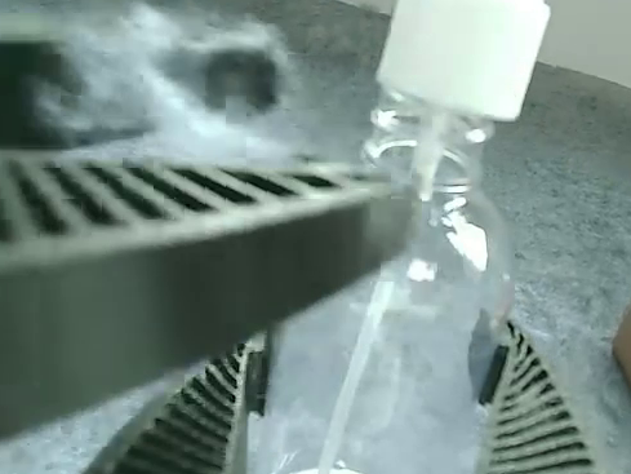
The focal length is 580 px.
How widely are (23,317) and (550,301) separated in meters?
0.251

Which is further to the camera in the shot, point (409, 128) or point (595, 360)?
point (595, 360)

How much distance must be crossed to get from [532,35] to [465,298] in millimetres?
46

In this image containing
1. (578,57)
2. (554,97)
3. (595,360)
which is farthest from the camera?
(578,57)

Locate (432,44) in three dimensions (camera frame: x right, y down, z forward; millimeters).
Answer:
(17, -29, 85)

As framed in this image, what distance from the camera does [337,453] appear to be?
111 mm

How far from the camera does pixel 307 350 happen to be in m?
0.103

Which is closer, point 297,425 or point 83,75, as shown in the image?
point 83,75

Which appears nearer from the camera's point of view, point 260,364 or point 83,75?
point 83,75

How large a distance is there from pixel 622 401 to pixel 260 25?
34.0 centimetres

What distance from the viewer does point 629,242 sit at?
28.6 cm

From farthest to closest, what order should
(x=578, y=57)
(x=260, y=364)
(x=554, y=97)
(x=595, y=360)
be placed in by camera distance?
(x=578, y=57) → (x=554, y=97) → (x=595, y=360) → (x=260, y=364)

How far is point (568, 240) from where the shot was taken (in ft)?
0.937

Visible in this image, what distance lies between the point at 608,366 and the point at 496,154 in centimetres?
14.4

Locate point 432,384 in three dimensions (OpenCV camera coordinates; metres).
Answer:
(0.021, 0.027, 0.106)

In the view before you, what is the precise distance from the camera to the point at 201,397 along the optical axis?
0.096m

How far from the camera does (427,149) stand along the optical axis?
0.095m

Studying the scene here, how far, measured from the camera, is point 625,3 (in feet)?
1.350

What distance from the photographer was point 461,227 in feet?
0.329

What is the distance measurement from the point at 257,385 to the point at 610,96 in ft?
1.232

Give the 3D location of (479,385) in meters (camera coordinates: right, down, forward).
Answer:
(0.032, 0.029, 0.111)

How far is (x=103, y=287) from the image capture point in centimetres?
4.4

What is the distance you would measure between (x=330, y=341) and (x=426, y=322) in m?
0.017
